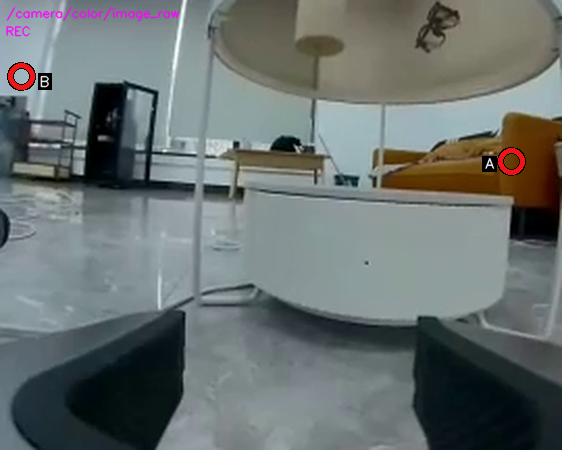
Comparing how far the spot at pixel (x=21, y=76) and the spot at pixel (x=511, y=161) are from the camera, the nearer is the spot at pixel (x=511, y=161).
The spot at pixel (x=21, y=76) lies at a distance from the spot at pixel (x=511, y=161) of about 5110 millimeters.
